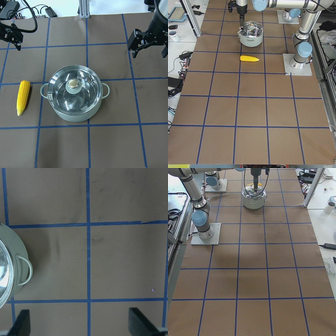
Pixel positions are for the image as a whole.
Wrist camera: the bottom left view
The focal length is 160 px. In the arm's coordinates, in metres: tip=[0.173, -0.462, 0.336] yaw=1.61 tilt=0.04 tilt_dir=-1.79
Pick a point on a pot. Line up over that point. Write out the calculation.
Pot: at (21, 256)
Where the gripper would land: (74, 261)
Gap right in the picture ≈ -0.127 m
Gap up in the picture ≈ 0.033 m
Picture right, in the arm's axes = (cos(yaw), sin(yaw)) = (cos(1.61), sin(1.61)) = (-0.039, 0.999)
Picture up, in the arm's axes = (-sin(yaw), cos(yaw)) = (-0.999, -0.039)
Move = gap right × picture right + gap up × picture up = -0.127 × (-0.039, 0.999) + 0.033 × (-0.999, -0.039) = (-0.028, -0.128) m
Target = tip + move = (0.173, -0.462) + (-0.028, -0.128) = (0.145, -0.590) m
Length of the move = √((-0.028)² + (-0.128)²) = 0.131 m
Lined up already (within 0.02 m)? 0.131 ≥ 0.02, so no
